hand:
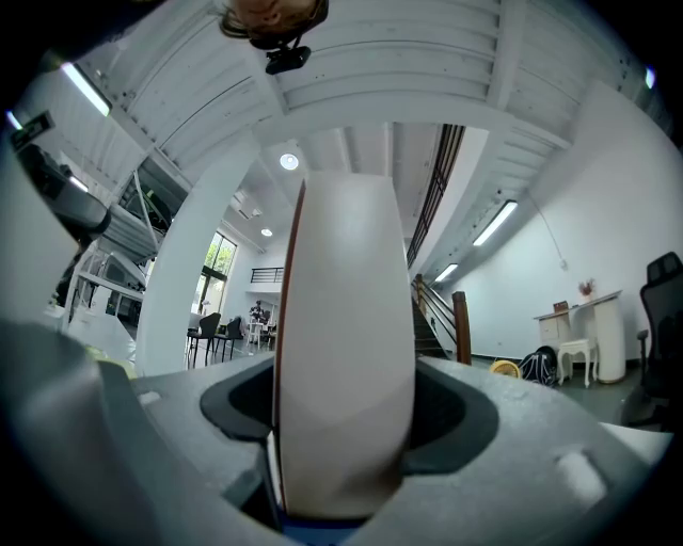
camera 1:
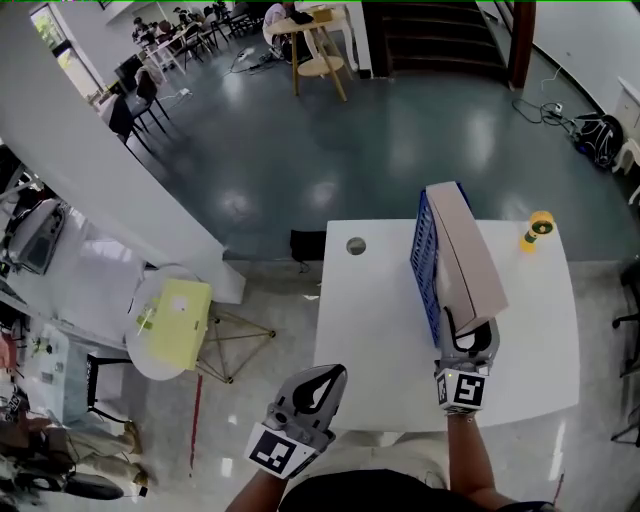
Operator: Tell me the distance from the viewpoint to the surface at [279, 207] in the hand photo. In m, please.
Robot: 7.06
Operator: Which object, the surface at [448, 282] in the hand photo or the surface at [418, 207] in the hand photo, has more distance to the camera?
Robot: surface at [418, 207] in the hand photo
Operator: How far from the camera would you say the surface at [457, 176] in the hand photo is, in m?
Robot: 1.77
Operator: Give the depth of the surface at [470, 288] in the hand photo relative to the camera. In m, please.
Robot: 3.58
